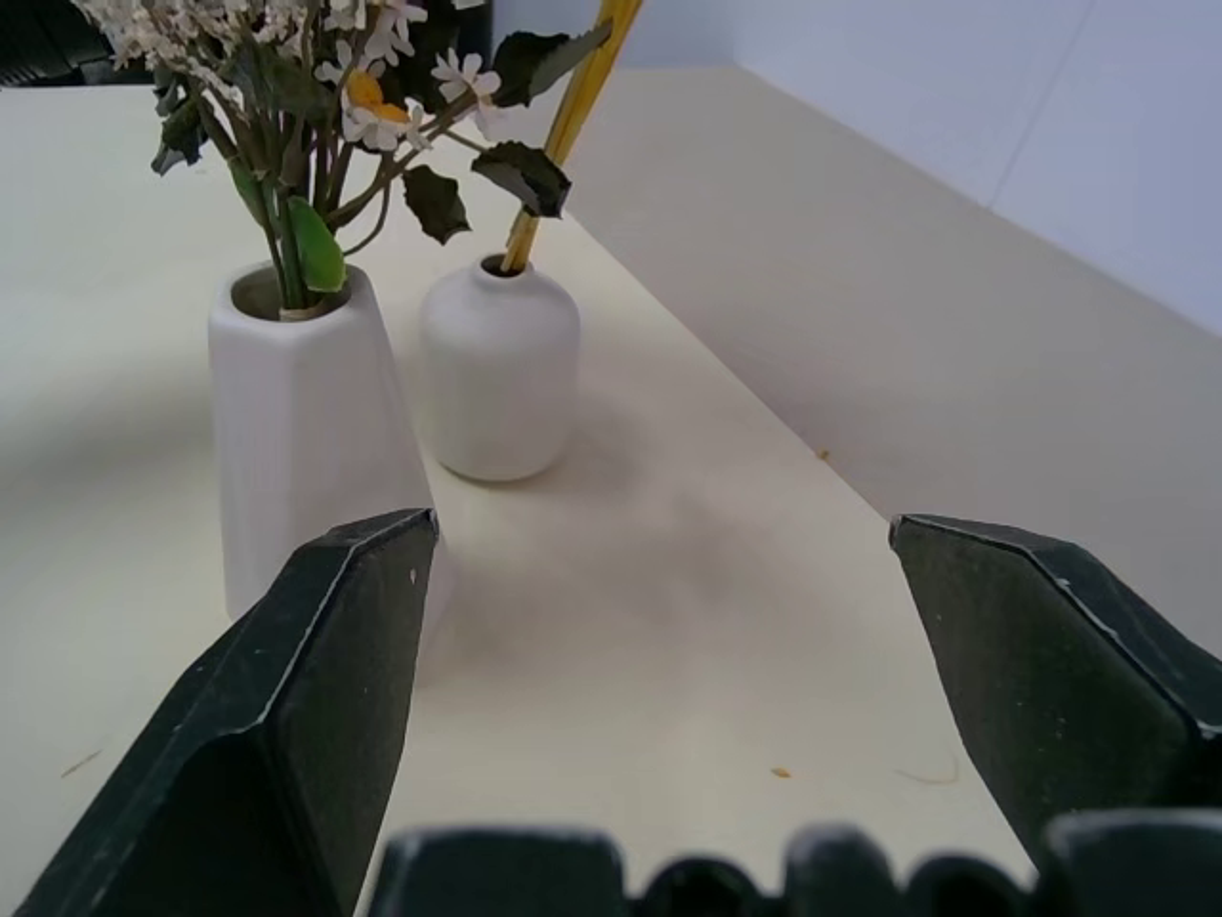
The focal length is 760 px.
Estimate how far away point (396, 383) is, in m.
0.224
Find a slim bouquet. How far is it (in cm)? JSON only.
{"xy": [298, 86], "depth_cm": 16.5}
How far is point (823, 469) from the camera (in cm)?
40.2
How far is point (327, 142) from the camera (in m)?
0.178
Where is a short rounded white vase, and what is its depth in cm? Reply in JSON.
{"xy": [499, 335], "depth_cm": 30.6}
